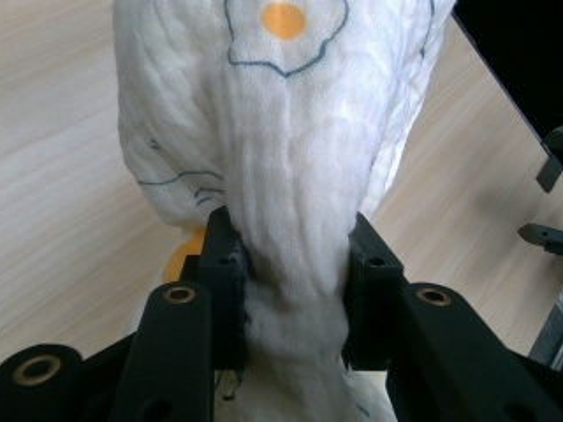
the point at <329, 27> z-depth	7.8 cm
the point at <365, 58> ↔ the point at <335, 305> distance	5.3 cm
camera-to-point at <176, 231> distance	23.6 cm
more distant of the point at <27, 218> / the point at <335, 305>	the point at <27, 218>
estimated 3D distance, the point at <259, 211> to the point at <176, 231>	16.5 cm
